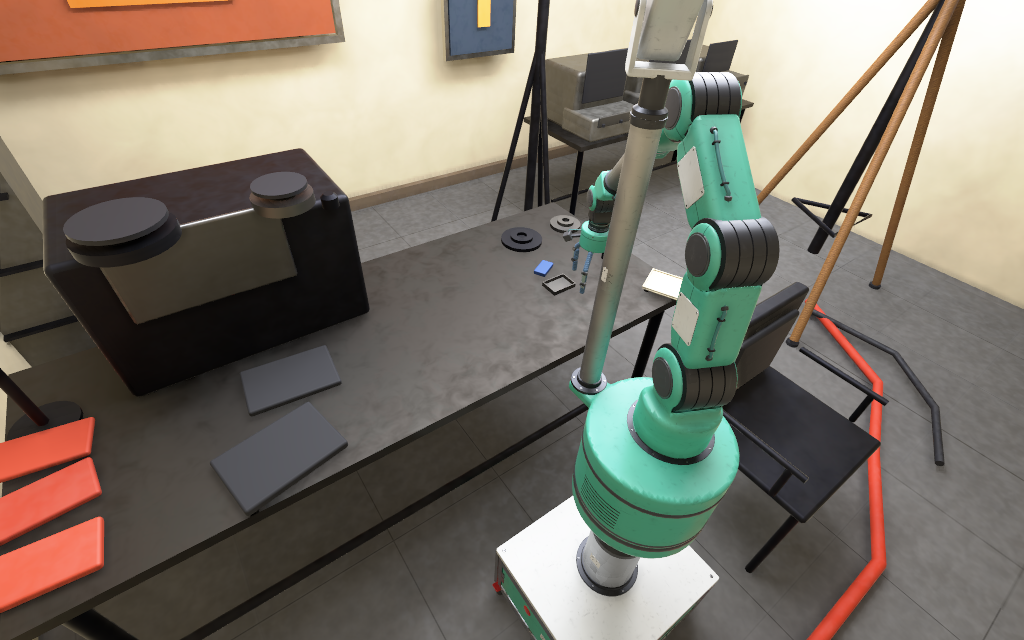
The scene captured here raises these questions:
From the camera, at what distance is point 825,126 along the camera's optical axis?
276.4cm

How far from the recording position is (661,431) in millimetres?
1009

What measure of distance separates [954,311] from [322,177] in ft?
12.764

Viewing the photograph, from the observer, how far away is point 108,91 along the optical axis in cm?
262.3

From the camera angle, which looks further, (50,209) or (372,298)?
(372,298)

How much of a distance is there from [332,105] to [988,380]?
171.05 inches

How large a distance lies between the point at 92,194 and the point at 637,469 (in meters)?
1.615

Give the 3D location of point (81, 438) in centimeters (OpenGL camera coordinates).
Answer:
(-113.1, -31.1, -127.4)

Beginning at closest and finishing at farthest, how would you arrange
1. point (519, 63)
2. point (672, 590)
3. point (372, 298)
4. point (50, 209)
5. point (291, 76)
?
point (50, 209)
point (672, 590)
point (372, 298)
point (291, 76)
point (519, 63)

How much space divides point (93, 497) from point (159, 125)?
251.9 cm

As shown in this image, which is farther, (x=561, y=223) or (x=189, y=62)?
(x=189, y=62)

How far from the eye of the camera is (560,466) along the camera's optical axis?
7.158 feet

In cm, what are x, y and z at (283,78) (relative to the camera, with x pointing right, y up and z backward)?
(-144.6, 152.8, -306.9)

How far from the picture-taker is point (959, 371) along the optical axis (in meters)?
2.760

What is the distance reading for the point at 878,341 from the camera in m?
2.922

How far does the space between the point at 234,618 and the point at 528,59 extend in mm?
4108

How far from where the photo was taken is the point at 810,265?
3.513 m

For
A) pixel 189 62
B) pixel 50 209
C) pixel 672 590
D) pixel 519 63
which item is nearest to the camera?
pixel 50 209

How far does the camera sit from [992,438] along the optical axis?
7.916 feet

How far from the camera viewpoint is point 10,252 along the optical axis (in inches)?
83.06

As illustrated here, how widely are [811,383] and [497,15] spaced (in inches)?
125.16

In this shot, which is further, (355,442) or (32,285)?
(32,285)

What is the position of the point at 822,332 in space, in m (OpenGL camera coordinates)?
(1.895, -0.076, -2.960)
